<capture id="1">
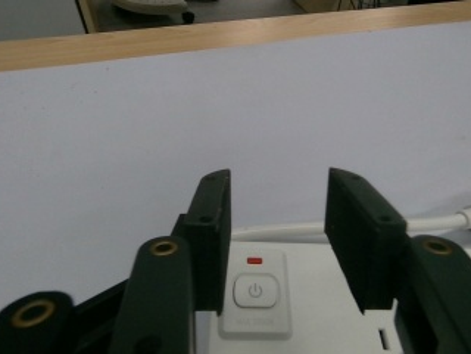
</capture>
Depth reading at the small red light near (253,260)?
144 mm
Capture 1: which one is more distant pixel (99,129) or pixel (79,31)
Pixel (79,31)
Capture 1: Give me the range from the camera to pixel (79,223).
181 mm
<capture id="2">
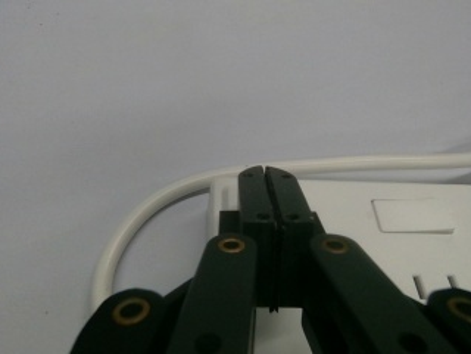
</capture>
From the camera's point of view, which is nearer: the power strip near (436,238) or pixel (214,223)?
Pixel (214,223)
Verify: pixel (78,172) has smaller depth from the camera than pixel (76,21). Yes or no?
Yes
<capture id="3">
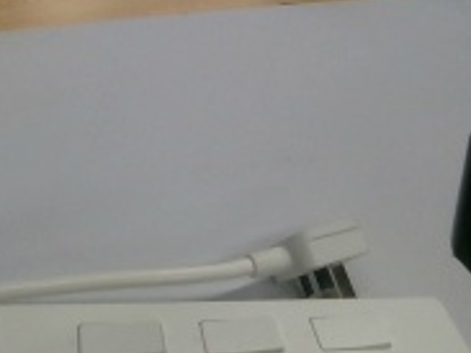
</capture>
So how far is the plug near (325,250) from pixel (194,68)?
187 mm
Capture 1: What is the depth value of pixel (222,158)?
219 mm
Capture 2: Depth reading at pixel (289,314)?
85 mm
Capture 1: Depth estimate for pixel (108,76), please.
271 mm
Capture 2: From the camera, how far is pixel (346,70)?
209 mm
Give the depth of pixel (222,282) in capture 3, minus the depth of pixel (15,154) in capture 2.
111 mm
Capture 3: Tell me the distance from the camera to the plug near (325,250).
246 mm
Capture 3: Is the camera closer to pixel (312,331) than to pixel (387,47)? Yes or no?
Yes
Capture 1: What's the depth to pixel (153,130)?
232 mm
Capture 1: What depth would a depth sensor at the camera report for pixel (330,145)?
233 mm
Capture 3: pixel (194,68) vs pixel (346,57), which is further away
Pixel (346,57)
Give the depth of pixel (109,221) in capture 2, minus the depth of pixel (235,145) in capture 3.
-198 mm
